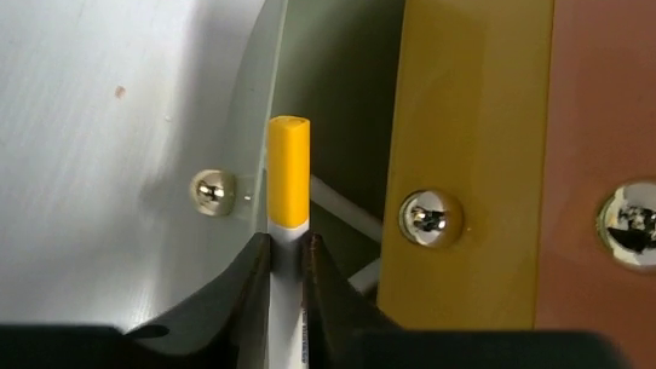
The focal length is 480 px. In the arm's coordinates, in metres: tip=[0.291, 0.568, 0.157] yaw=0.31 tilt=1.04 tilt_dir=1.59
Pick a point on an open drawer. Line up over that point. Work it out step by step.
Open drawer: at (339, 76)
Spot straight below the gripper: (287, 244)
Offset right in the picture ≈ 0.064 m
Offset up in the picture ≈ 0.088 m
Picture right, in the arm's axes = (cos(yaw), sin(yaw)) = (cos(0.31), sin(0.31)) = (0.952, 0.305)
Picture up, in the arm's axes = (-sin(yaw), cos(yaw)) = (-0.305, 0.952)
Move = offset right × picture right + offset up × picture up = 0.064 × (0.952, 0.305) + 0.088 × (-0.305, 0.952) = (0.034, 0.103) m
Goal = tip + move = (0.291, 0.568) + (0.034, 0.103) = (0.325, 0.671) m
Distance to move = √(0.034² + 0.103²) = 0.108 m
Lined up already (within 0.02 m)? 0.108 ≥ 0.02, so no
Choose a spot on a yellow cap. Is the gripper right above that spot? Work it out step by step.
Yellow cap: at (289, 176)
Spot straight below the gripper: (287, 244)
Offset right in the picture ≈ -0.006 m
Offset up in the picture ≈ 0.020 m
Picture right, in the arm's axes = (cos(yaw), sin(yaw)) = (cos(0.31), sin(0.31)) = (0.952, 0.305)
Picture up, in the arm's axes = (-sin(yaw), cos(yaw)) = (-0.305, 0.952)
Move = offset right × picture right + offset up × picture up = -0.006 × (0.952, 0.305) + 0.020 × (-0.305, 0.952) = (-0.012, 0.017) m
Goal = tip + move = (0.291, 0.568) + (-0.012, 0.017) = (0.279, 0.585) m
Distance to move = √((-0.012)² + 0.017²) = 0.021 m
Lined up (within 0.02 m)? 0.021 ≥ 0.02, so no
